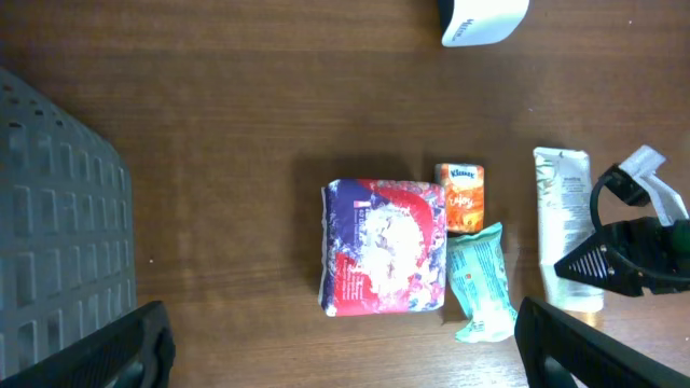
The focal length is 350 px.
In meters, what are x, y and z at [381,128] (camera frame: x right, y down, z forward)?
(0.041, -0.077, 0.412)

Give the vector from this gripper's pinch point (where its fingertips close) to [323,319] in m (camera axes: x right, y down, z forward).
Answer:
(-0.024, 0.105, 0.292)

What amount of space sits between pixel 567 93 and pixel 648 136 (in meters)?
0.13

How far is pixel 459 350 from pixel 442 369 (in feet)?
0.10

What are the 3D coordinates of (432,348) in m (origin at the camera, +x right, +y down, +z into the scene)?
(0.099, 0.178, 0.402)

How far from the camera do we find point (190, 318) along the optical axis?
368 millimetres

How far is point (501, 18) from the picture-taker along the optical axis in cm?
39.2

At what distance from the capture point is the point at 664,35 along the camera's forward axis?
0.48 meters

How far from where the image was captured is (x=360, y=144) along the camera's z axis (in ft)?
1.34

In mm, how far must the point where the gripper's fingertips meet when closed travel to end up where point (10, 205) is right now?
206

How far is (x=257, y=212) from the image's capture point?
0.39 meters

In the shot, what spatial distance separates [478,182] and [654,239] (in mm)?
164

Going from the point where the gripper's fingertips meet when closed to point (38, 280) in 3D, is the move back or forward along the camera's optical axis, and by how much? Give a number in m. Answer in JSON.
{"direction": "forward", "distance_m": 0.108}

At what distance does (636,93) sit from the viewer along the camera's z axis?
18.29 inches

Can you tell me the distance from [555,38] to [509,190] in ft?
0.70

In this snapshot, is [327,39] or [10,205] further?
[327,39]

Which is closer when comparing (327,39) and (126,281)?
(126,281)

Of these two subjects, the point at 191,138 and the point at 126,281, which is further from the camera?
the point at 191,138

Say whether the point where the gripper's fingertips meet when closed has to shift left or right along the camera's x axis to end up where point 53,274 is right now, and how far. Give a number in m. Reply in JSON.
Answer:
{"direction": "left", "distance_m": 0.185}

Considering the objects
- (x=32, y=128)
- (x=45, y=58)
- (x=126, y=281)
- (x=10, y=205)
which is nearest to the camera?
(x=10, y=205)

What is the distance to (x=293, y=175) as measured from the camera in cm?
39.4

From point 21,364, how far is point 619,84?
25.50 inches

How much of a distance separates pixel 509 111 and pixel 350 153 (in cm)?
20.9

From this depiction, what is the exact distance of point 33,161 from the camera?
216 millimetres

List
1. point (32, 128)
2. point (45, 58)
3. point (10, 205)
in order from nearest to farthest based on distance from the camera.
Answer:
1. point (10, 205)
2. point (32, 128)
3. point (45, 58)

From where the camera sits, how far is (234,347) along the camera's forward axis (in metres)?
0.37

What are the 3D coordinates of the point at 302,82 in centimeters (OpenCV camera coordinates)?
(-5.1, -13.0, 40.4)
